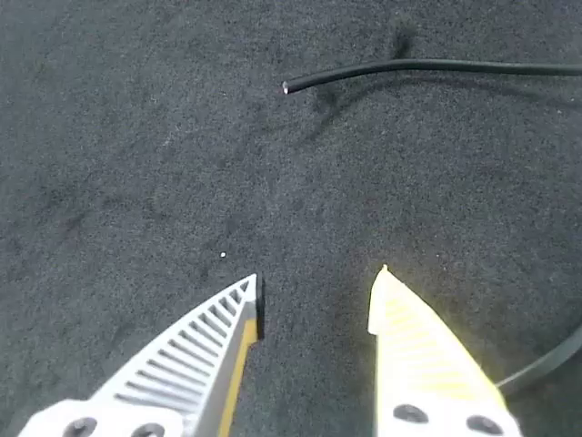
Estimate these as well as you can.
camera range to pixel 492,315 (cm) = 15.1
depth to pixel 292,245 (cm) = 17.1
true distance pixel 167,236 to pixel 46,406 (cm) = 8.2
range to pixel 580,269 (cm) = 15.2
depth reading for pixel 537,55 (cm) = 18.1
